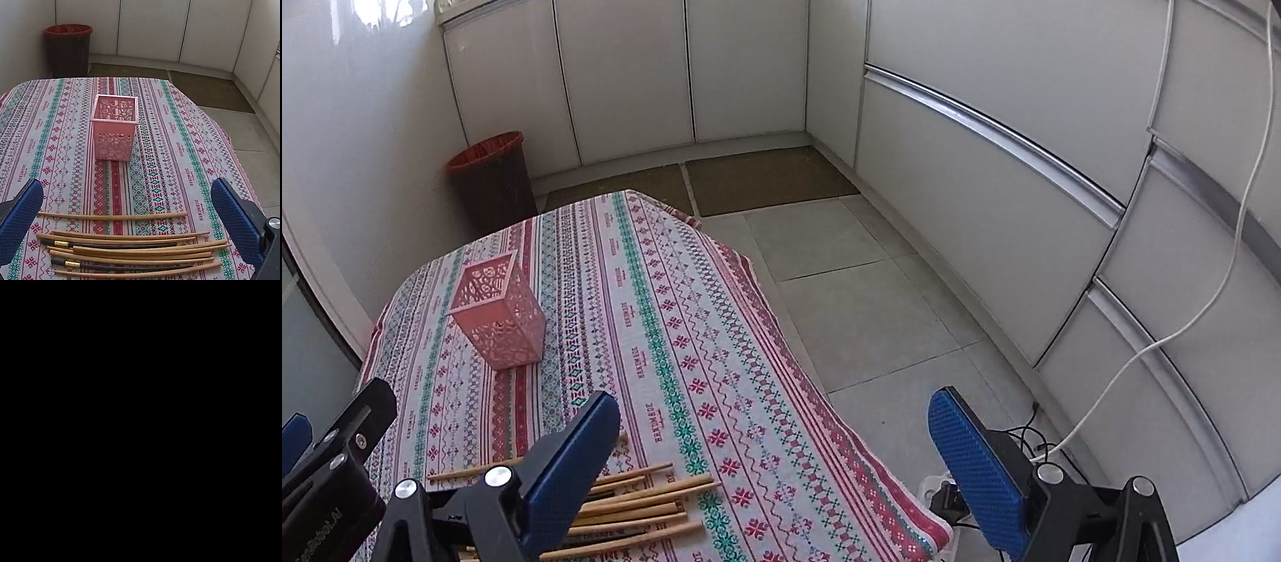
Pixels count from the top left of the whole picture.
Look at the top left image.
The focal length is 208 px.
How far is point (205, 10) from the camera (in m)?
1.032
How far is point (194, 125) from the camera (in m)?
0.495
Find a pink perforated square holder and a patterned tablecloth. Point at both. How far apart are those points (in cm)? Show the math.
Pink perforated square holder: at (114, 135), depth ≈ 34.4 cm
Patterned tablecloth: at (67, 139), depth ≈ 41.9 cm
Difference in the image plane ≈ 10.4 cm
Depth difference = 41.9 − 34.4 = 7.5 cm
Total distance = √(difference in the image plane² + depth difference²) = √(10.4² + 7.5²) = 12.8 cm
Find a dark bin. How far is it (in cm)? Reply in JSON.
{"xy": [67, 50], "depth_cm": 96.9}
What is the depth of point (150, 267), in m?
0.234
